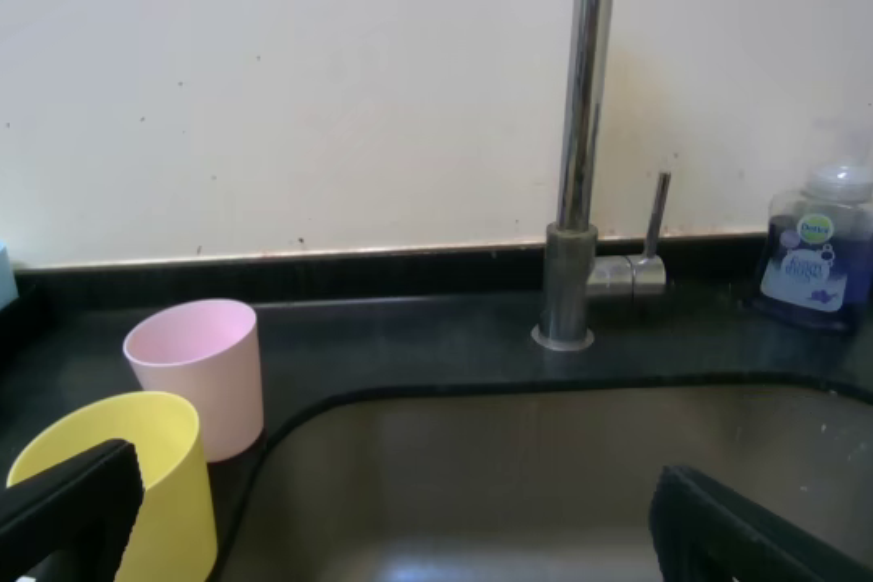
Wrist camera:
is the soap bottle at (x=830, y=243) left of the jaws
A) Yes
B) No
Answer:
B
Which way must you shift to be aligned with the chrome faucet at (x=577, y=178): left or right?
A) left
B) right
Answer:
B
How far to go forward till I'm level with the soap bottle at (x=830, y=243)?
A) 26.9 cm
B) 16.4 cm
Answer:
A
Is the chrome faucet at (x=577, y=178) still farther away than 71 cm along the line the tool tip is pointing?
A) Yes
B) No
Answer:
B
